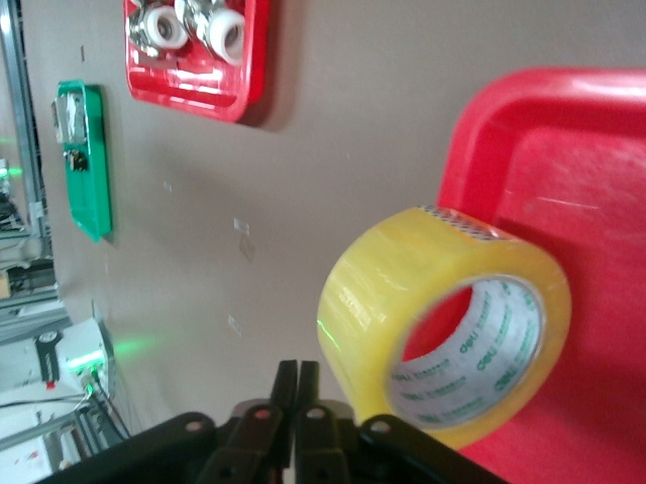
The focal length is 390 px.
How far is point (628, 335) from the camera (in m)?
0.186
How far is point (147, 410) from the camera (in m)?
0.843
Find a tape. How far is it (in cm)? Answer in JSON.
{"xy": [404, 262], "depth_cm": 16.3}
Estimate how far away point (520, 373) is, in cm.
19.3
